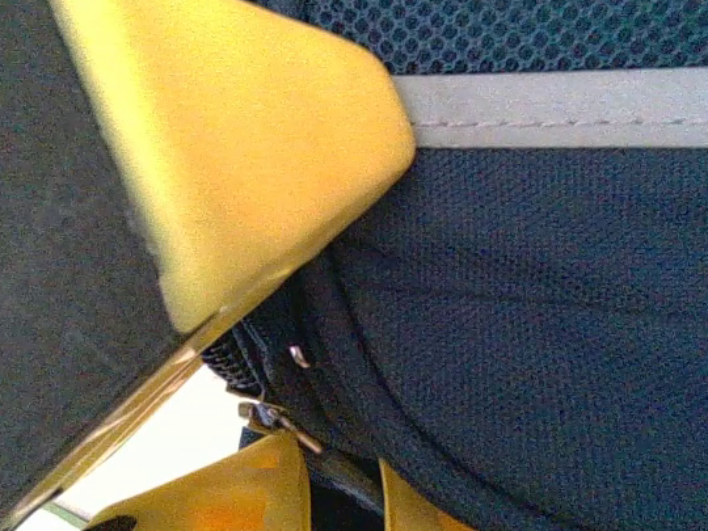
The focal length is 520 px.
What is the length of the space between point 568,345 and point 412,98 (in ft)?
0.14

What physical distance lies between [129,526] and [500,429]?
49mm

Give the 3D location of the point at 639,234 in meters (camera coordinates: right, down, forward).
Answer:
(0.038, -0.004, 0.068)

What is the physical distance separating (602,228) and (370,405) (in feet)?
0.13

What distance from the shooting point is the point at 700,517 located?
65 mm

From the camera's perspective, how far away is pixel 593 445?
6.8 centimetres

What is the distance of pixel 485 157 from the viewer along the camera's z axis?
0.07m

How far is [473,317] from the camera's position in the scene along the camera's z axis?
75mm

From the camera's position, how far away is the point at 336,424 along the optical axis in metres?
0.09

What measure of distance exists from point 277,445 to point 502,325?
1.63 inches

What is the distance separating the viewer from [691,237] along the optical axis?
67mm

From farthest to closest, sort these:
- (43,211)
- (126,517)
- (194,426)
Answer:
(194,426), (126,517), (43,211)

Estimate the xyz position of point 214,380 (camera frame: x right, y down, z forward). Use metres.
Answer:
(-0.053, 0.044, 0.193)

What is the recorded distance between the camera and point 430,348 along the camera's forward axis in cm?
7.6

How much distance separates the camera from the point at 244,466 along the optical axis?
0.08 m

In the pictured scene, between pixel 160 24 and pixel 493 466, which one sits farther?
pixel 493 466

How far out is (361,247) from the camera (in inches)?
3.10

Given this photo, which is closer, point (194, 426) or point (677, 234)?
point (677, 234)

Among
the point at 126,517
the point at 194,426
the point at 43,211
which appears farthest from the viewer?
the point at 194,426

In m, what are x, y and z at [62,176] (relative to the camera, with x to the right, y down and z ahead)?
(-0.024, -0.007, 0.042)

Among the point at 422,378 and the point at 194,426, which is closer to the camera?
the point at 422,378

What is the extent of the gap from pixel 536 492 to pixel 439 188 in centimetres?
4.3

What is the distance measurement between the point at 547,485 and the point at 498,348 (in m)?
0.02
